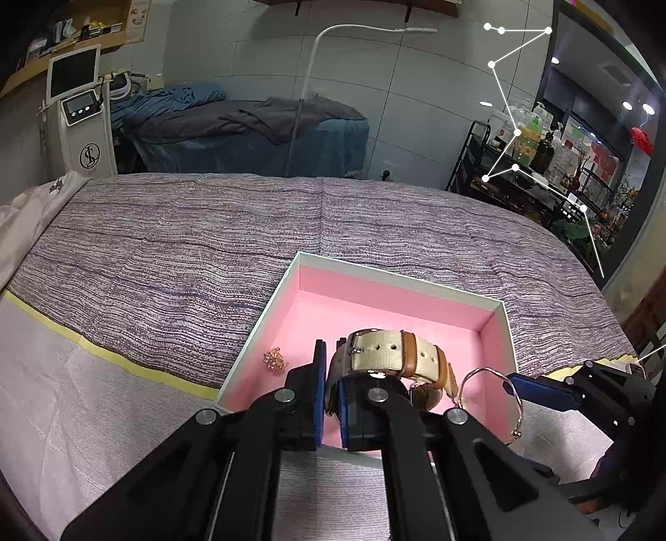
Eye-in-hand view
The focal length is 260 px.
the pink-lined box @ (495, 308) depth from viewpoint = 207 millimetres
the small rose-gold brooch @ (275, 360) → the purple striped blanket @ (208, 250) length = 168 millimetres
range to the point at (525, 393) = 119 millimetres
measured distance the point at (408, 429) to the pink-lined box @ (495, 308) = 199 millimetres
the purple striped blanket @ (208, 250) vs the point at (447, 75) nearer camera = the purple striped blanket @ (208, 250)
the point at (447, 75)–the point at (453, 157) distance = 465 millimetres
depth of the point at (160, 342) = 191 millimetres
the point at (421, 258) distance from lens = 316 millimetres
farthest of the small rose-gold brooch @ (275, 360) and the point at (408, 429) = the small rose-gold brooch @ (275, 360)
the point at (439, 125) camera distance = 1065 millimetres
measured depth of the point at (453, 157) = 1134 millimetres
